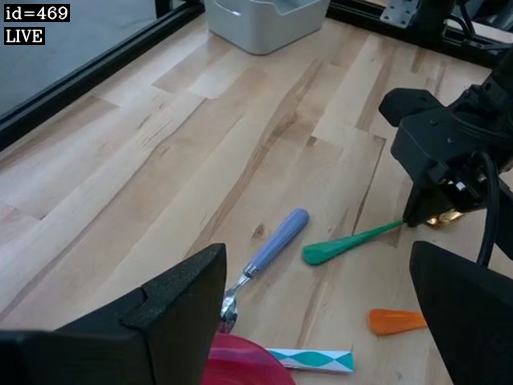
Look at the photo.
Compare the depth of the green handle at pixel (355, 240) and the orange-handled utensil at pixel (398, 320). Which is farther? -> The green handle.
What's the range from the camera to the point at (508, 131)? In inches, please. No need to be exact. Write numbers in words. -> Nine inches.
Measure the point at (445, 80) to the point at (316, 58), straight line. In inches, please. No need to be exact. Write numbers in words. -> Eight inches.
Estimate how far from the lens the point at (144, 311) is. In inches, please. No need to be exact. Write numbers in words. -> Three inches.
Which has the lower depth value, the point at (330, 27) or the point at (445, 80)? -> The point at (445, 80).
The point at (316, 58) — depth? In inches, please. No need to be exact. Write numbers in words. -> Twenty-one inches.
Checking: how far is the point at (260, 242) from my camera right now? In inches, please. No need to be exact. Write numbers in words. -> Thirteen inches.
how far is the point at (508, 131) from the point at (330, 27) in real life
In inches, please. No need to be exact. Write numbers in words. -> Eighteen inches.
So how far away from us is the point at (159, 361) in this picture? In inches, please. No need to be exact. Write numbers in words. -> Three inches.
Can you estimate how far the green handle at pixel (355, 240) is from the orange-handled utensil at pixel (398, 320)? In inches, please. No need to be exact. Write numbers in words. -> Three inches.
